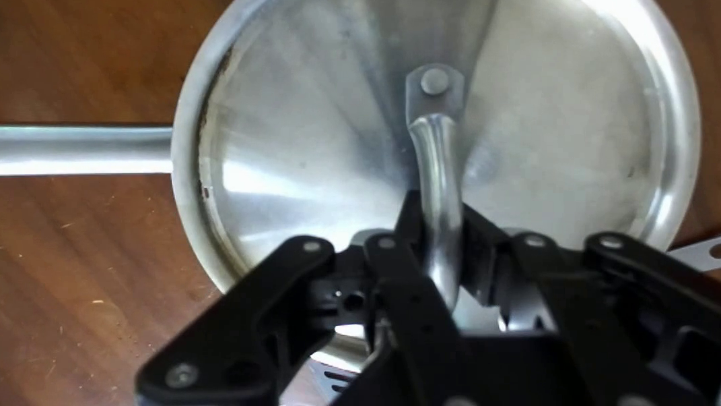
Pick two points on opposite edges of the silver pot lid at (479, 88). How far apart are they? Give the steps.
Physical size ≈ 17.1 cm
Endpoints: (176, 117), (689, 69)
Size in the image = √((689 - 176)² + (117 - 69)²) = 515 px
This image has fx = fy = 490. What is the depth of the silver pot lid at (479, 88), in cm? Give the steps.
Depth = focal length × physical size / size in the image = 490 × 17.1 / 515 = 16.3 cm
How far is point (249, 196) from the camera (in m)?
0.188
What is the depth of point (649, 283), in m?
0.108
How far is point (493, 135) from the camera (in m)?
0.169
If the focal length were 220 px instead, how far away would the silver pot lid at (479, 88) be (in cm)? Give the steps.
Depth = focal length × physical size / size in the image = 220 × 17.1 / 515 = 7.3 cm
